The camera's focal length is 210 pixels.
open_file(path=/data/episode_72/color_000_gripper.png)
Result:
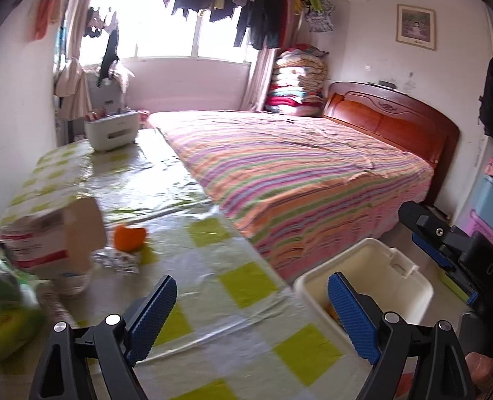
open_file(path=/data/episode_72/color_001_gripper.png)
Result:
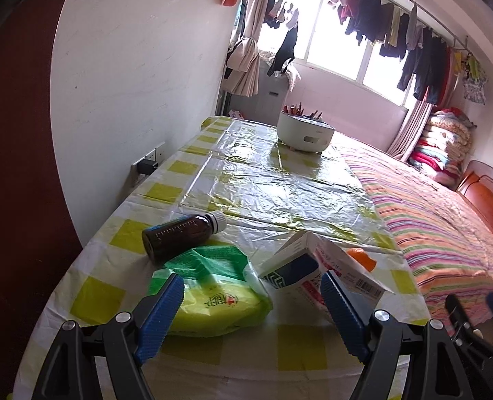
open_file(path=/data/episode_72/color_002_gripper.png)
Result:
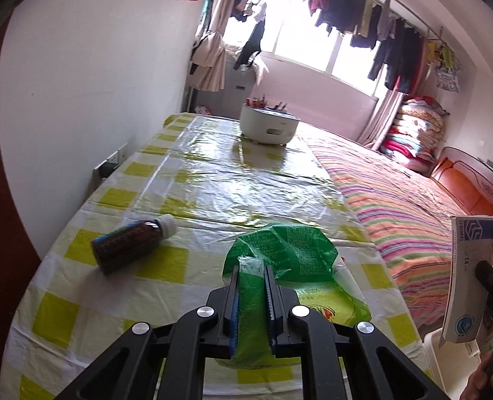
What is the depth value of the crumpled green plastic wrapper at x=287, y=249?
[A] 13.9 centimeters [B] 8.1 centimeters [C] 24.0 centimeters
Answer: [A] 13.9 centimeters
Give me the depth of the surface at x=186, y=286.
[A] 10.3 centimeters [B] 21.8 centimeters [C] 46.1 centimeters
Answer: [B] 21.8 centimeters
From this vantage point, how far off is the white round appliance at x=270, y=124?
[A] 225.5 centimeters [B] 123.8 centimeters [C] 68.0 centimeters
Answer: [C] 68.0 centimeters
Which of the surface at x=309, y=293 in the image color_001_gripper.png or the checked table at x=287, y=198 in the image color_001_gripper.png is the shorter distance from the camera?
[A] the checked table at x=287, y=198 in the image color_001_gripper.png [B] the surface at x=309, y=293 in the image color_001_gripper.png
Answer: [B] the surface at x=309, y=293 in the image color_001_gripper.png
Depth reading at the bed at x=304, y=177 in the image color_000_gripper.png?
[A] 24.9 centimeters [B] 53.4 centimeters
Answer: [B] 53.4 centimeters
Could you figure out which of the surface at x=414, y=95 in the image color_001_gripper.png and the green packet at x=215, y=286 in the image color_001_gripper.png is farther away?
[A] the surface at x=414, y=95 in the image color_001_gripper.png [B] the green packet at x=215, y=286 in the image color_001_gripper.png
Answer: [A] the surface at x=414, y=95 in the image color_001_gripper.png
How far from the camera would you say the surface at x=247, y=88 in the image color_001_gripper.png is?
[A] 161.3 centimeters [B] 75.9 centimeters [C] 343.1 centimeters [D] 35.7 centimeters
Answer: [A] 161.3 centimeters
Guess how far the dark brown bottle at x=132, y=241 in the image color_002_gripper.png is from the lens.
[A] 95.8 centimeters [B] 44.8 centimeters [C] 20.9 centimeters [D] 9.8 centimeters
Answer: [C] 20.9 centimeters
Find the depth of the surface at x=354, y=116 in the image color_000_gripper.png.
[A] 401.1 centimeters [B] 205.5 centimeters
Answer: [B] 205.5 centimeters
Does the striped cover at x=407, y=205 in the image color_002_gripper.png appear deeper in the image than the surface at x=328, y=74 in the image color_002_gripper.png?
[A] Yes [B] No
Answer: [B] No
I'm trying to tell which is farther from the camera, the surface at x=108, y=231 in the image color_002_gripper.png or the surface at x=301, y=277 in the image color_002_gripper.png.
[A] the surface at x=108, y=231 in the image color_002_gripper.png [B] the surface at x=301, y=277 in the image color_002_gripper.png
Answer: [A] the surface at x=108, y=231 in the image color_002_gripper.png
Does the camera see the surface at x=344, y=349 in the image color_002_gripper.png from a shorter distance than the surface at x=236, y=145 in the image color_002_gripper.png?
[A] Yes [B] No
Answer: [A] Yes
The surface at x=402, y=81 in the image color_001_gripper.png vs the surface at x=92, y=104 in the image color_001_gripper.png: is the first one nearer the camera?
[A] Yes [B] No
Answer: [B] No
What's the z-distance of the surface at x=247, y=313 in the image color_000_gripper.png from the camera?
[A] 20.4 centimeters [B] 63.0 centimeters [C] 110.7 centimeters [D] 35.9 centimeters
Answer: [A] 20.4 centimeters
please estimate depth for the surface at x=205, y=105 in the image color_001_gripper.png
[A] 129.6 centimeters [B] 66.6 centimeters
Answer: [A] 129.6 centimeters
